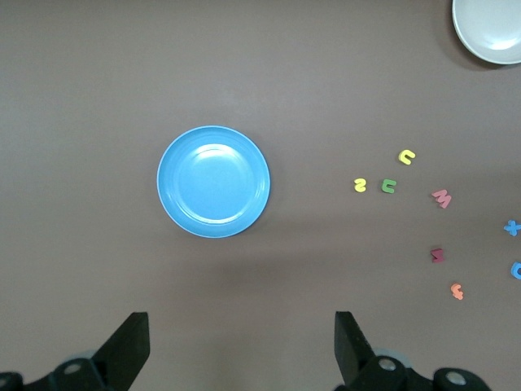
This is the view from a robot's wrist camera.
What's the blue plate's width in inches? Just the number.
7.8

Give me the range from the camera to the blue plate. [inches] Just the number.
22.3

